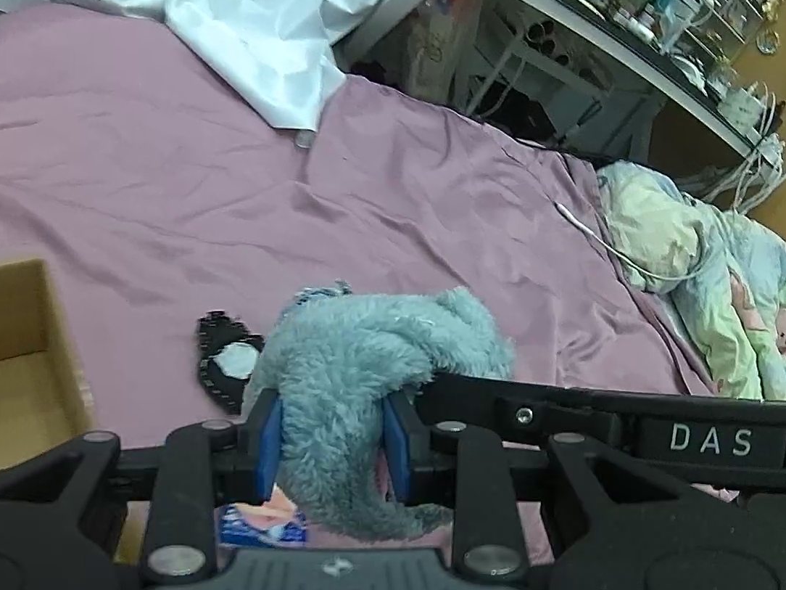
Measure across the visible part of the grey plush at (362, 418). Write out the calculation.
Actual size ~ 7.5 cm
Edge pixels: (317, 526), (416, 294)
Size in pixels = sqrt((416 - 317)**2 + (526 - 294)**2) = 252 px
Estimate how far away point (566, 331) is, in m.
0.532
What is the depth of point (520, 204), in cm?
67.2
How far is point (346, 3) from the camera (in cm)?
73.2
